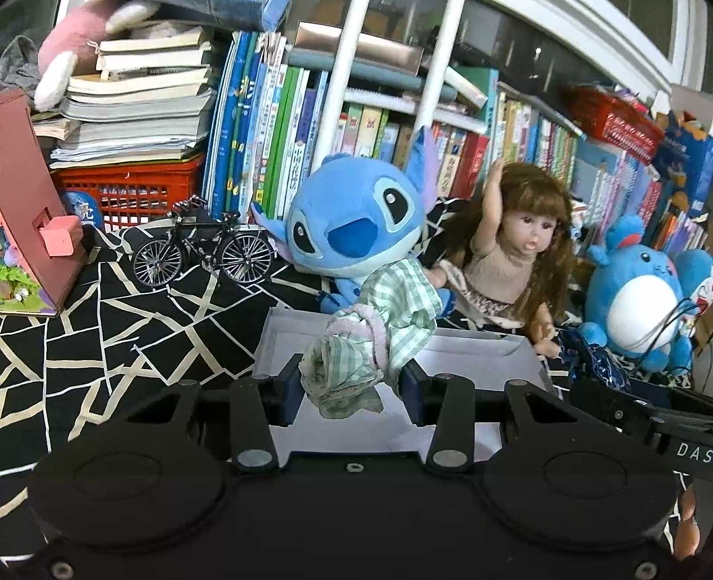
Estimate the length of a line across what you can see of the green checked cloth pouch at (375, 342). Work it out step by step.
True span ≈ 3.5 cm
Endpoints: (337, 312), (403, 365)
Span in pixels = √((403 - 337)² + (365 - 312)²) = 85 px
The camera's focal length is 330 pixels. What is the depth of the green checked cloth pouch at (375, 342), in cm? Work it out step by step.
Depth = focal length · true span / span in pixels = 330 · 3.5 / 85 = 13.6 cm
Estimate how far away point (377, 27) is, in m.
0.52
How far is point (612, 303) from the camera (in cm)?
40.9
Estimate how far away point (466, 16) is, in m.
0.51
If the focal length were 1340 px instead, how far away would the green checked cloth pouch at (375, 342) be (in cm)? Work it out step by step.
Depth = focal length · true span / span in pixels = 1340 · 3.5 / 85 = 55.2 cm
